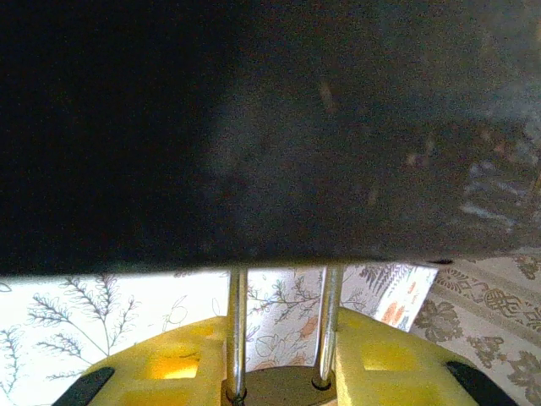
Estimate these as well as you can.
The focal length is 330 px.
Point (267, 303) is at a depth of 19.7 cm.
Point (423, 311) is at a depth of 53.4 cm.
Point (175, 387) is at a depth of 5.8 cm.
